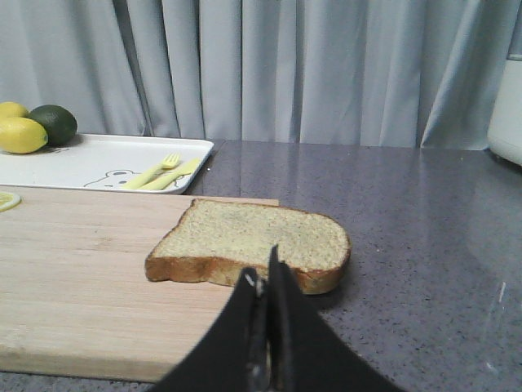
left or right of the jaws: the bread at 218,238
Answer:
Left, no doubt.
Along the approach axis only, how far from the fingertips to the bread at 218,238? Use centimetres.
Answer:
About 17.5 cm, forward only.
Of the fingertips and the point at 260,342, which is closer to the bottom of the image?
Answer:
The point at 260,342 is nearer the bottom of the image than the fingertips.
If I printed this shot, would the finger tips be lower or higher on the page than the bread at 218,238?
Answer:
In the shot, the finger tips appear lower than the bread at 218,238.
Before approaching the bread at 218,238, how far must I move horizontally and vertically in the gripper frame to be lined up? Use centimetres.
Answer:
Move the gripper 3.5 cm left and 7.4 cm down.
